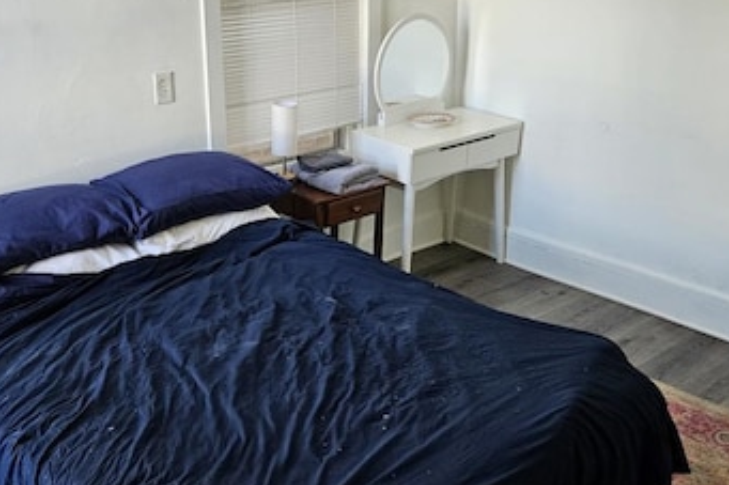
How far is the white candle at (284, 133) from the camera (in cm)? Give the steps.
Endpoints: (284, 99), (284, 159)
Physical size ≈ 24.4 cm
Size in the image = 159 - 99 = 60 px
Focal length ≈ 910 px
Depth = focal length * physical size / size in the image = 910 * 24.4 / 60 = 370.1 cm
